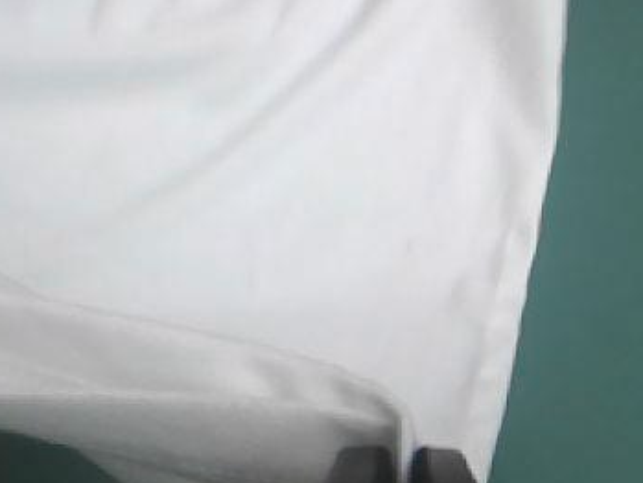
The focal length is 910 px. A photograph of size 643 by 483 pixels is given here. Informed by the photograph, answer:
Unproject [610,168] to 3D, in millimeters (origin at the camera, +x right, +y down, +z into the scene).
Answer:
(98, -25, 304)

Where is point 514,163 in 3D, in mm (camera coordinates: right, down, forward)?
(65, -26, 304)

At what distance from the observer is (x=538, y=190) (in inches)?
11.85

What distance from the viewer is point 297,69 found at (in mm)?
312

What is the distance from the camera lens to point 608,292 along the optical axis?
294mm

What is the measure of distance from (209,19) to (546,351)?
0.520ft

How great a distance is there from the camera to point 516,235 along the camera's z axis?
29.7cm

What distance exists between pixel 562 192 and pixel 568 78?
0.041 m

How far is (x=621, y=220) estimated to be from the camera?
0.299 meters

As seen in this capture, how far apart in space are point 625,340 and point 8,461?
0.197m

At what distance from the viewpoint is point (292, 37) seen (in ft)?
1.035

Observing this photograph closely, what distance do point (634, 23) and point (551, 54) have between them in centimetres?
3.2

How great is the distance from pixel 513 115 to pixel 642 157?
4.6cm

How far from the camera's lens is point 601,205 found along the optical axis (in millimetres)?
301

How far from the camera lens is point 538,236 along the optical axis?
0.982 feet

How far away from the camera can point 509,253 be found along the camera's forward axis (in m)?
0.295

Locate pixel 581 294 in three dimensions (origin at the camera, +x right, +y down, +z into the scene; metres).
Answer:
(0.085, 0.017, 0.294)
